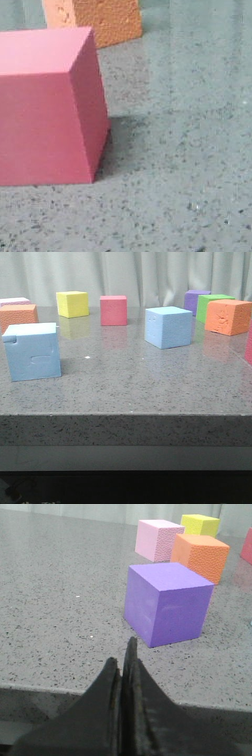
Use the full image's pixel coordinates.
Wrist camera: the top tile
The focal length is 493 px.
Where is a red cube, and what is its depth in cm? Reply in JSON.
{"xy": [26, 107], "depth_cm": 22.7}
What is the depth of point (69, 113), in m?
0.228
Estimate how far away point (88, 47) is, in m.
0.254
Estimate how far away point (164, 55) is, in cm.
38.7
